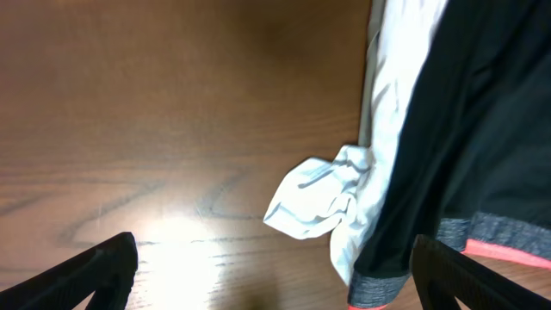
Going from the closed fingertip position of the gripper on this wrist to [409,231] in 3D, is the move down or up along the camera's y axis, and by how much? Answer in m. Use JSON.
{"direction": "down", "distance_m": 0.036}

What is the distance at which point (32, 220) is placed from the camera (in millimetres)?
264

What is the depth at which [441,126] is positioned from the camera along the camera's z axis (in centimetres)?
27.5

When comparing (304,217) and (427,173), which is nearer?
(427,173)

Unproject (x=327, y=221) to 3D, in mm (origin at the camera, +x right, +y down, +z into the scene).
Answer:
(57, 71, 293)

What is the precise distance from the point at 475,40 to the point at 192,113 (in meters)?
0.300

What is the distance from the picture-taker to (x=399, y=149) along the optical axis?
0.270 m

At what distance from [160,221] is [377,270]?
0.701 ft

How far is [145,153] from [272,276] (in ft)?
0.609

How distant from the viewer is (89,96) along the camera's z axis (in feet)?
0.856

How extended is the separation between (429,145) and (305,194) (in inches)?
5.16

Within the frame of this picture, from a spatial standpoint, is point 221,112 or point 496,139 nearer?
point 221,112

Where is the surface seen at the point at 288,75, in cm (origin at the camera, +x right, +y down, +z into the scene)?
(1.6, -8.0, 28.7)

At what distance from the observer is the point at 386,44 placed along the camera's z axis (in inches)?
11.09

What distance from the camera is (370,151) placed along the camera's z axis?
28.4cm

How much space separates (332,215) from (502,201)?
21.0 cm

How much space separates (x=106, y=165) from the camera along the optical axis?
0.885ft

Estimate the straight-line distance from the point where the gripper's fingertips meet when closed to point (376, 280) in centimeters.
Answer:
20.2

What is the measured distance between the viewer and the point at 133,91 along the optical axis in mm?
266

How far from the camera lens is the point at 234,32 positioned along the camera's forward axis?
275mm

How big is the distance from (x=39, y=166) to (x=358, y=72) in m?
0.329

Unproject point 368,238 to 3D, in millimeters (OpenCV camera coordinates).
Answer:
(91, 81, 264)

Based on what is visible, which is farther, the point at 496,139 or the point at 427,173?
the point at 496,139

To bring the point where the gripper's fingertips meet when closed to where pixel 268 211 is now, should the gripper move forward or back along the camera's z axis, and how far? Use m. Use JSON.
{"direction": "forward", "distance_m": 0.201}

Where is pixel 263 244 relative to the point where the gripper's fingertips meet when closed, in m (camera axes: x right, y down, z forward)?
(-0.010, 0.062, 0.204)
